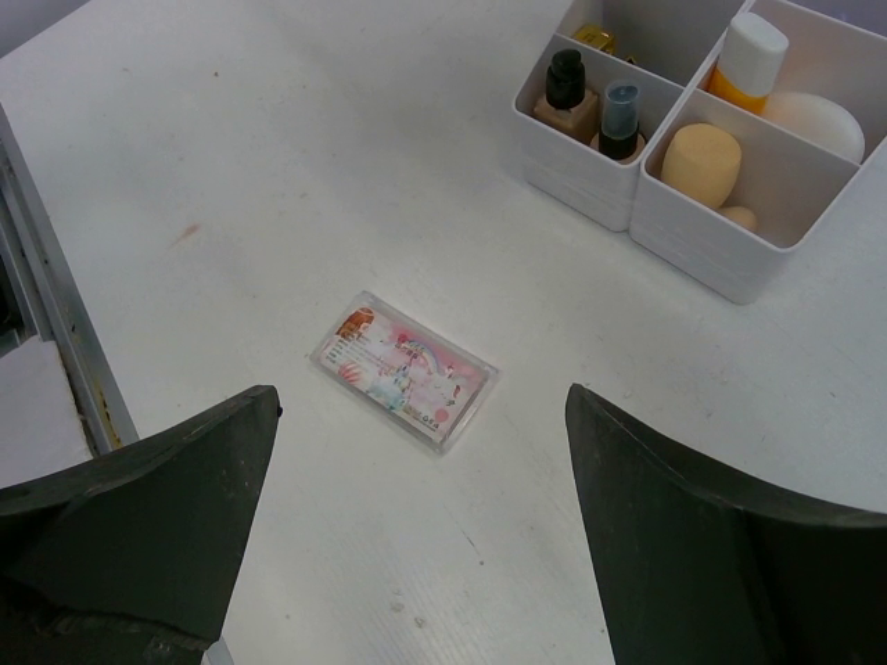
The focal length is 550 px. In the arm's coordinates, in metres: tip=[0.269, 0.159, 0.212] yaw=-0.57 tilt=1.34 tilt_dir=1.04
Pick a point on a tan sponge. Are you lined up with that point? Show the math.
Tan sponge: at (696, 162)
Spot straight below the gripper: (494, 508)
Gap right in the image ≈ 0.124 m
Gap up in the image ≈ 0.164 m
Image right, in the arm's axes = (cos(yaw), sin(yaw)) = (cos(-0.57), sin(-0.57)) = (0.842, -0.540)
Image up, in the arm's axes = (-sin(yaw), cos(yaw)) = (0.540, 0.842)
Move = gap right · image right + gap up · image up = 0.124 · (0.842, -0.540) + 0.164 · (0.540, 0.842) = (0.193, 0.071) m
Goal = tip + move = (0.269, 0.159) + (0.193, 0.071) = (0.462, 0.230) m
Length of the move = √(0.193² + 0.071²) = 0.206 m
Lined up (within 0.02 m)? 0.206 ≥ 0.02, so no
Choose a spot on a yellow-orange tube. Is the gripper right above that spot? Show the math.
Yellow-orange tube: at (749, 63)
Spot straight below the gripper: (494, 508)
Gap right in the image ≈ 0.149 m
Gap up in the image ≈ 0.195 m
Image right, in the arm's axes = (cos(yaw), sin(yaw)) = (cos(-0.57), sin(-0.57)) = (0.842, -0.540)
Image up, in the arm's axes = (-sin(yaw), cos(yaw)) = (0.540, 0.842)
Move = gap right · image right + gap up · image up = 0.149 · (0.842, -0.540) + 0.195 · (0.540, 0.842) = (0.231, 0.084) m
Goal = tip + move = (0.269, 0.159) + (0.231, 0.084) = (0.500, 0.243) m
Length of the move = √(0.231² + 0.084²) = 0.246 m
Lined up (within 0.02 m)? 0.246 ≥ 0.02, so no
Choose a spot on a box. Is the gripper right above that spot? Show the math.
Box: at (582, 194)
Spot straight below the gripper: (494, 508)
Gap right in the image ≈ 0.070 m
Gap up in the image ≈ 0.197 m
Image right, in the arm's axes = (cos(yaw), sin(yaw)) = (cos(-0.57), sin(-0.57)) = (0.842, -0.540)
Image up, in the arm's axes = (-sin(yaw), cos(yaw)) = (0.540, 0.842)
Move = gap right · image right + gap up · image up = 0.070 · (0.842, -0.540) + 0.197 · (0.540, 0.842) = (0.165, 0.128) m
Goal = tip + move = (0.269, 0.159) + (0.165, 0.128) = (0.434, 0.287) m
Length of the move = √(0.165² + 0.128²) = 0.209 m
Lined up (within 0.02 m)? 0.209 ≥ 0.02, so no
